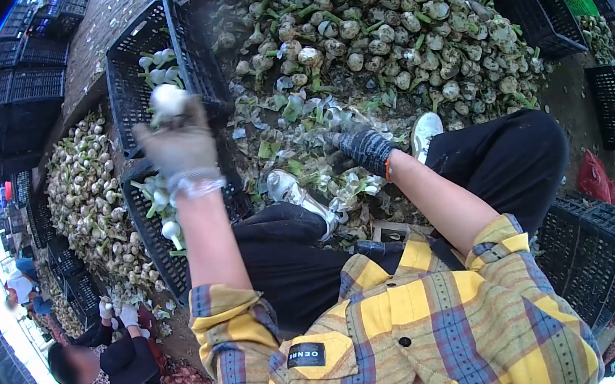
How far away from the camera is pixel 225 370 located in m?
0.192

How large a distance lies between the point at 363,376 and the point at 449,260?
230 millimetres

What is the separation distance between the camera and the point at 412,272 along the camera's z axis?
1.023ft

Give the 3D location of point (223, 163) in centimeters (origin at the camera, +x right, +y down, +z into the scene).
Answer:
(-24.8, -8.6, 66.5)

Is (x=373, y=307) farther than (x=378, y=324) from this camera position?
Yes

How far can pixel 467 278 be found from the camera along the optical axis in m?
0.201

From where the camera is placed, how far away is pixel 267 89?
25.68 inches

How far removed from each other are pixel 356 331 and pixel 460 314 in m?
0.114

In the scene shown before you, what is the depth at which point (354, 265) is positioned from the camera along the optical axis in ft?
1.217

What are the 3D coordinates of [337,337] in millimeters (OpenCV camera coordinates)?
(31, 154, 215)

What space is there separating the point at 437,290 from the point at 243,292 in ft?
0.729

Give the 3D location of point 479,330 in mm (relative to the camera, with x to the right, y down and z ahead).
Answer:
(156, 125, 142)

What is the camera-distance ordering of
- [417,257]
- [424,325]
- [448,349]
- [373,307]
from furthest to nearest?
[417,257], [373,307], [424,325], [448,349]

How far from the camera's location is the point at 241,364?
19.6 cm

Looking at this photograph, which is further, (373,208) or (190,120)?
(373,208)

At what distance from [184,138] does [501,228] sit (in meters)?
0.407

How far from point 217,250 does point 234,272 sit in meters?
0.036

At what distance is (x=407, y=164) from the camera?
12.01 inches

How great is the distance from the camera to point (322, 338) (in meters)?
0.218

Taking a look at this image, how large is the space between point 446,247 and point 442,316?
0.168 m

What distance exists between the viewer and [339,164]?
41.8cm

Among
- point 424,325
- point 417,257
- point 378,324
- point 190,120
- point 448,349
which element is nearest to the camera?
point 448,349

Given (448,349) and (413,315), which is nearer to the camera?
(448,349)
